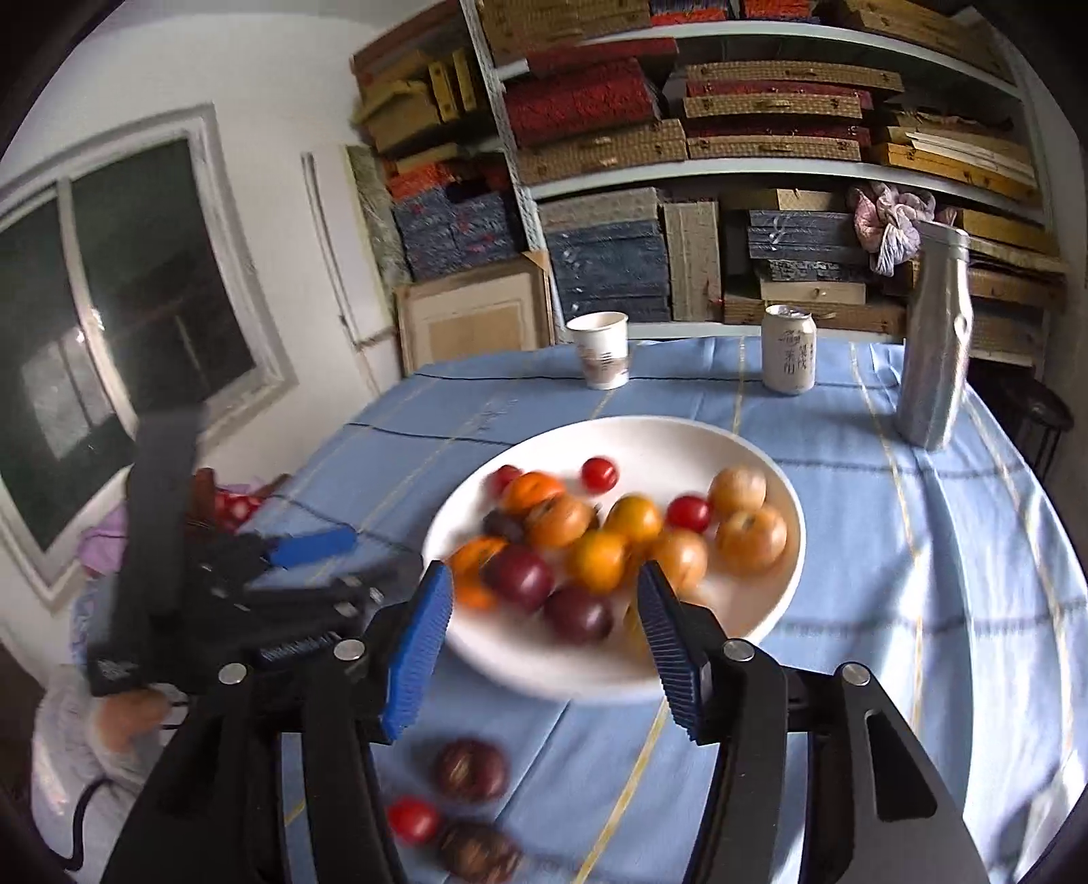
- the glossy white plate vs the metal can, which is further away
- The metal can.
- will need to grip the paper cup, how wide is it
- 6.3 centimetres.
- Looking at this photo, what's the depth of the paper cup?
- 47.9 centimetres.
